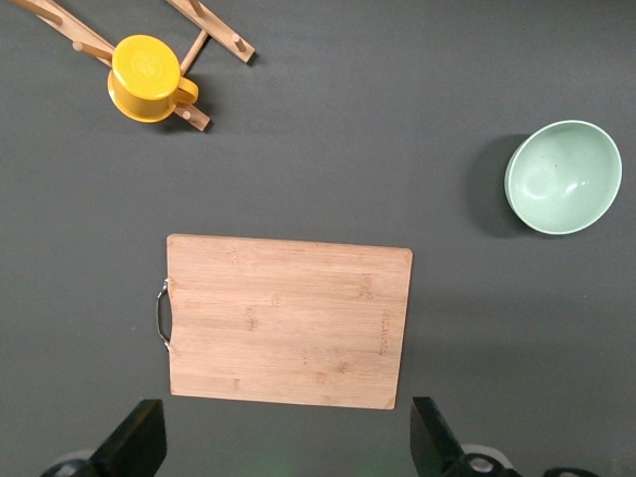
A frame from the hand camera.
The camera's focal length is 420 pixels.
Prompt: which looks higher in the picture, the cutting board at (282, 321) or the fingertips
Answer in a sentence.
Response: The cutting board at (282, 321) is higher in the picture.

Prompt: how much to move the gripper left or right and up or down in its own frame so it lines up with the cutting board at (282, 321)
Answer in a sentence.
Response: Shift 37 millimeters to the left and 54 millimeters down.

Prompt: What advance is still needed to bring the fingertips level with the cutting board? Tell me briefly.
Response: 428 millimeters forward.

